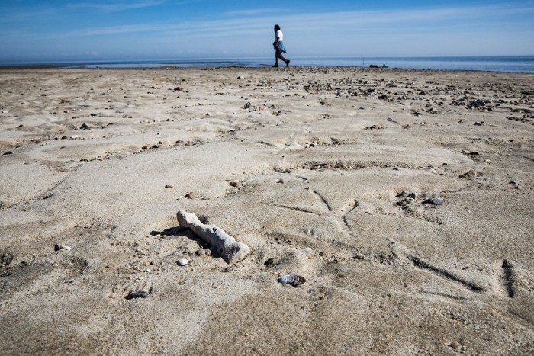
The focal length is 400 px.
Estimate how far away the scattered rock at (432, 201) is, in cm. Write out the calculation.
Edges: (423, 200), (443, 202)
True span ≈ 3.6 cm
Span in the image = √((443 - 423)² + (202 - 200)²) = 20 px
Distance = focal length · true span / span in the image = 400 · 3.6 / 20 = 72.0 cm
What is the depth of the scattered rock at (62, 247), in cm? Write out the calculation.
Edges: (54, 248), (71, 248)
True span ≈ 2.6 cm
Span in the image = 71 - 54 = 17 px
Distance = focal length · true span / span in the image = 400 · 2.6 / 17 = 61.2 cm
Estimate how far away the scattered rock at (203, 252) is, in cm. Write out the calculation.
Edges: (195, 252), (211, 252)
True span ≈ 2.3 cm
Span in the image = 211 - 195 = 16 px
Distance = focal length · true span / span in the image = 400 · 2.3 / 16 = 57.5 cm
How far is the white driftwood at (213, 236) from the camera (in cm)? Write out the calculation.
Edges: (176, 214), (244, 258)
True span ≈ 11.7 cm
Span in the image = √((244 - 176)² + (258 - 214)²) = 81 px
Distance = focal length · true span / span in the image = 400 · 11.7 / 81 = 57.8 cm
